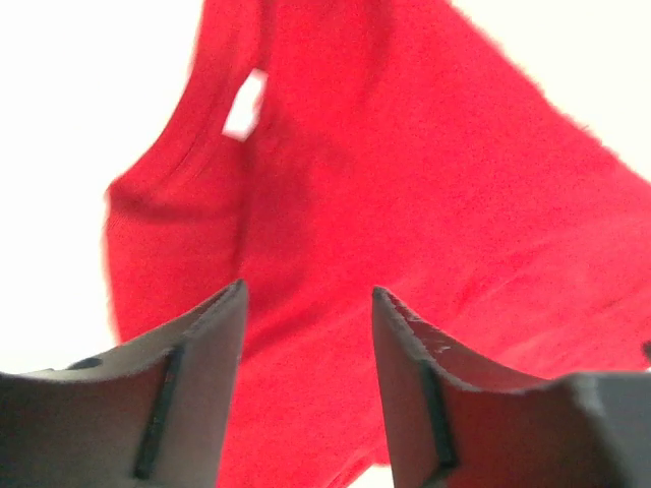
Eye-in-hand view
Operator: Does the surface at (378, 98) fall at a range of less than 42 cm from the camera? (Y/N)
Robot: Y.
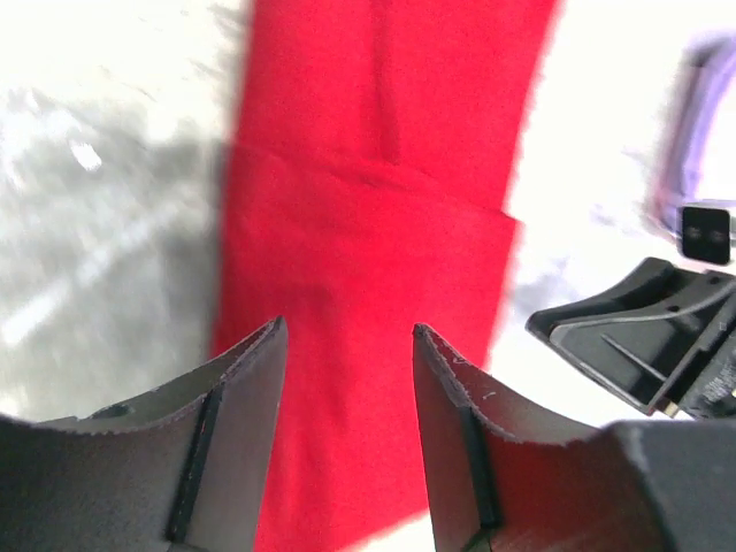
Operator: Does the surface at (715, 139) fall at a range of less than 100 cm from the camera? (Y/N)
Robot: Y.
